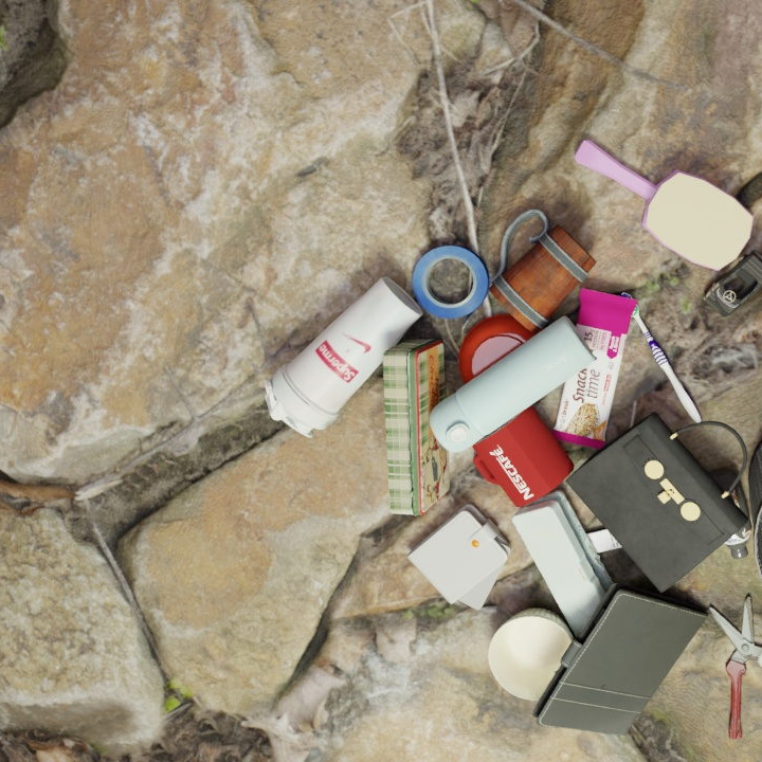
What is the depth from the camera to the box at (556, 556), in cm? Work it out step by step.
Opposite edges: (522, 508), (588, 631)
Actual span parallel to the image plane ≈ 17.7 cm
Span in the image = √((588 - 522)² + (631 - 508)²) = 140 px
Focal length ≈ 970 px
Depth = focal length · actual span / span in the image = 970 · 17.7 / 140 = 122.6 cm
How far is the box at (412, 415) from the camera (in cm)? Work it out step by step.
Opposite edges: (411, 340), (417, 516)
Actual span parallel to the image plane ≈ 21.6 cm
Span in the image = √((417 - 411)² + (516 - 340)²) = 176 px
Depth = focal length · actual span / span in the image = 970 · 21.6 / 176 = 119.0 cm
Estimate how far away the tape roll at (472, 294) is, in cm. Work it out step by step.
Opposite edges: (412, 283), (490, 283)
Actual span parallel to the image plane ≈ 9.6 cm
Span in the image = 490 - 412 = 78 px
Depth = focal length · actual span / span in the image = 970 · 9.6 / 78 = 119.4 cm
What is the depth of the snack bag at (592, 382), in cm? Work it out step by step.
Opposite edges: (608, 292), (579, 445)
Actual span parallel to the image plane ≈ 19.1 cm
Span in the image = √((608 - 579)² + (445 - 292)²) = 156 px
Depth = focal length · actual span / span in the image = 970 · 19.1 / 156 = 118.8 cm
